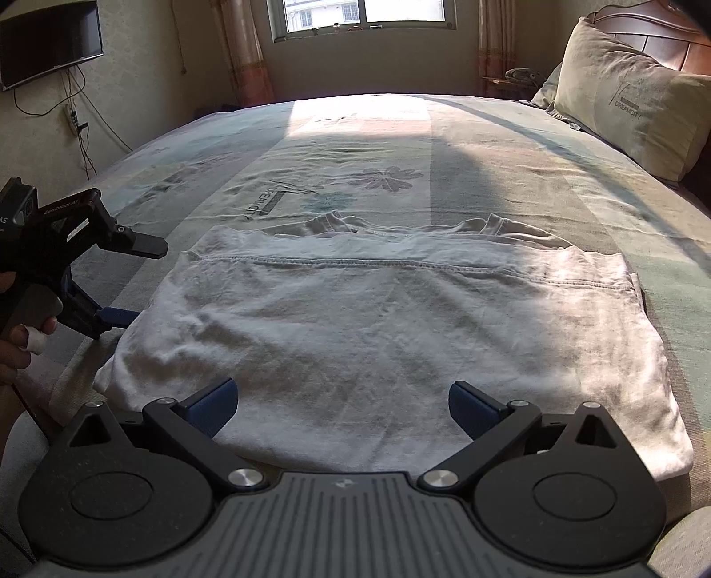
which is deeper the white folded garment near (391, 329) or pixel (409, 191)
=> Pixel (409, 191) is further away.
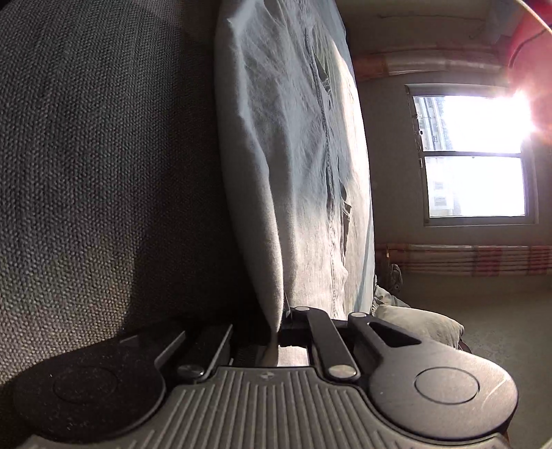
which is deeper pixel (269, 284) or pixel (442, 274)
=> Pixel (442, 274) is further away.
